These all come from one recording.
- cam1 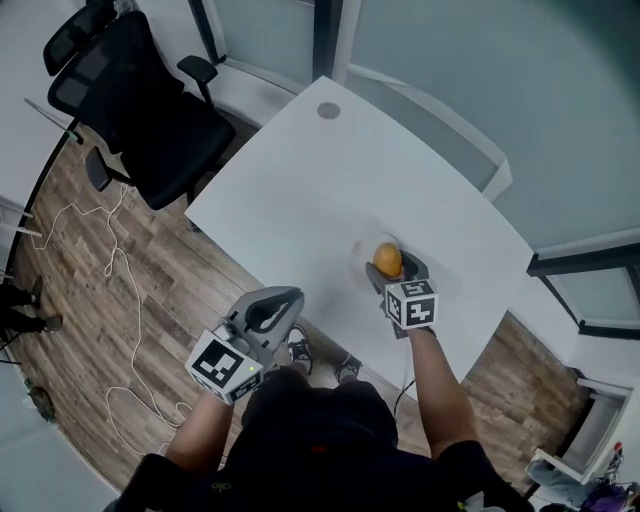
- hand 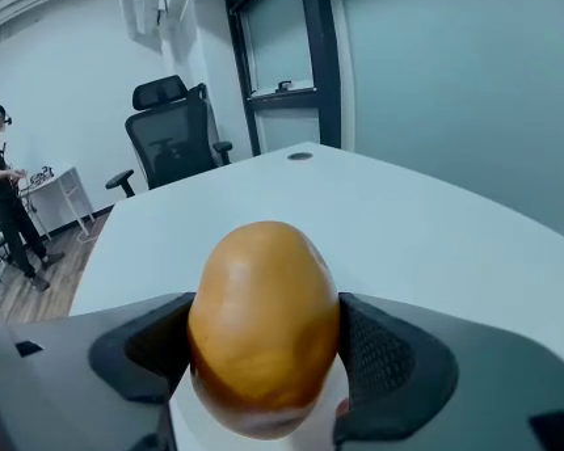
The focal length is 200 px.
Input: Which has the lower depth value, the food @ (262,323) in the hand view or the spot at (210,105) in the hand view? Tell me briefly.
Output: It's the food @ (262,323) in the hand view.
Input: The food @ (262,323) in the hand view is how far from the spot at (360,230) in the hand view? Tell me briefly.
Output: Best guess: 22 cm.
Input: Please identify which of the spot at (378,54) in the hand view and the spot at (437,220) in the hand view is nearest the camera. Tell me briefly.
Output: The spot at (437,220) in the hand view is closest.
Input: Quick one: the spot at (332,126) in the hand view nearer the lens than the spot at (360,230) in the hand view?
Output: Nope.
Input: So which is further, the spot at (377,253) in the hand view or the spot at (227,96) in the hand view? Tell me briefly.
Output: the spot at (227,96) in the hand view
